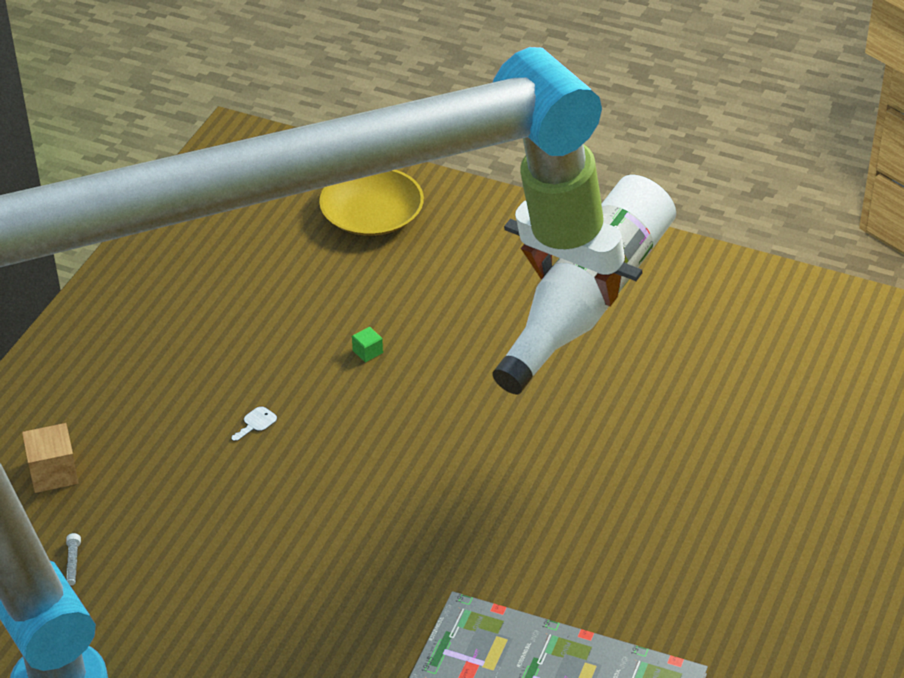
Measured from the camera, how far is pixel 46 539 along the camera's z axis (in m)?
1.872

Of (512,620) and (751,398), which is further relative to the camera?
(751,398)

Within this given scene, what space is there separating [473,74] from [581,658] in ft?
7.118

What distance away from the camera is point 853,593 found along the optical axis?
181.6 cm

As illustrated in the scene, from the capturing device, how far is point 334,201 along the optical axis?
2.197 meters

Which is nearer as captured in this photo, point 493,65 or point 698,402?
point 698,402

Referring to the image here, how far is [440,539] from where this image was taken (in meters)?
1.867

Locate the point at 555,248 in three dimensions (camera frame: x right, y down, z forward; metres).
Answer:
(0.086, -0.075, 1.724)

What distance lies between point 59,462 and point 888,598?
0.753 metres

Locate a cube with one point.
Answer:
[367,344]

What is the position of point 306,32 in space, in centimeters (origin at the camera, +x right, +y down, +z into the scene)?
(-27.3, -57.5, 389.0)

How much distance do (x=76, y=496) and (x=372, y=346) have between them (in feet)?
1.058

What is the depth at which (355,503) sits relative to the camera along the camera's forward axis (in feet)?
6.231

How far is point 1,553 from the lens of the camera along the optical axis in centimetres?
156.1

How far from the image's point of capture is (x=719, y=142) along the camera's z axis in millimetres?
3633

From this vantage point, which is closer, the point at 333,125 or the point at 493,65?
the point at 333,125

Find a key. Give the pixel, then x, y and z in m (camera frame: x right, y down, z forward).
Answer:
(256, 422), at (-0.186, 0.079, 1.972)

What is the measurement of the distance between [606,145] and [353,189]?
4.847 feet

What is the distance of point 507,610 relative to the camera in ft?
5.882
